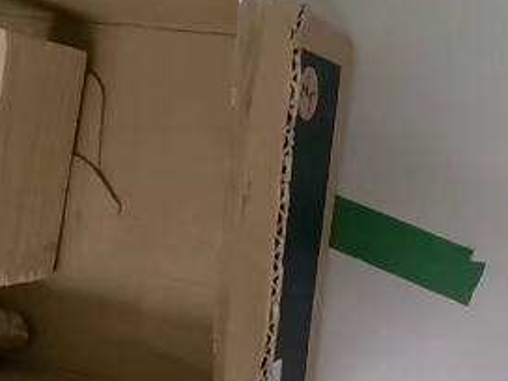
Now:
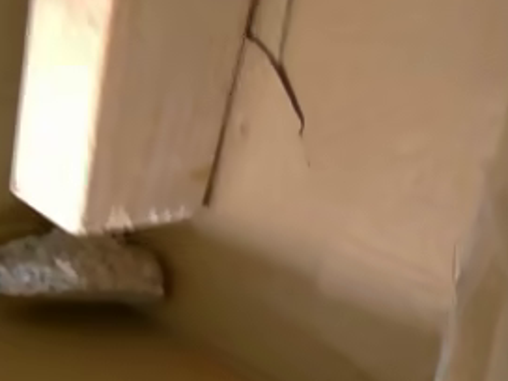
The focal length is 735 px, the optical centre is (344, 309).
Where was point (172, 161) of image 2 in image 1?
[32, 239]
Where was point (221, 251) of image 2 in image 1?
[69, 299]
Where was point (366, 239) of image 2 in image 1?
[171, 274]
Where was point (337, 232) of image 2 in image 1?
[151, 272]
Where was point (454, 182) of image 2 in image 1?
[220, 230]
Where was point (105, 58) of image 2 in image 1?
out of view
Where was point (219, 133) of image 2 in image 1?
[60, 219]
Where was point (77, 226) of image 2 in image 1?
out of view
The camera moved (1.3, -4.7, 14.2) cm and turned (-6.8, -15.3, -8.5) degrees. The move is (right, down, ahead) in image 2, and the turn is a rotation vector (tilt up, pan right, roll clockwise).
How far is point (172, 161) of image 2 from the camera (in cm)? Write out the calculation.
Match in image 1: (32, 239)
Lens distortion: small
With the camera's turn undone = (32, 239) rotated by (6.8, 15.3, 8.5) degrees = (259, 128)
Parallax in x = 259 - 172 = 87 px
Pixels from centre = 259 - 344 = -85 px
Depth = (focal length * move right - pixels from centre * move ahead) / parallax = (735 * 1.3 - (-85) * 14.2) / 87 = (955.5 - (-1207)) / 87 = 2162.5 / 87 = 24.9 cm
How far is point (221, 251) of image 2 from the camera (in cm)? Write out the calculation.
Match in image 1: (69, 299)
Lens distortion: small
With the camera's turn undone = (69, 299) rotated by (6.8, 15.3, 8.5) degrees = (285, 190)
Parallax in x = 285 - 221 = 64 px
Pixels from centre = 285 - 344 = -59 px
Depth = (focal length * move right - pixels from centre * move ahead) / parallax = (735 * 1.3 - (-59) * 14.2) / 64 = (955.5 - (-837.8)) / 64 = 1793.3 / 64 = 28.0 cm
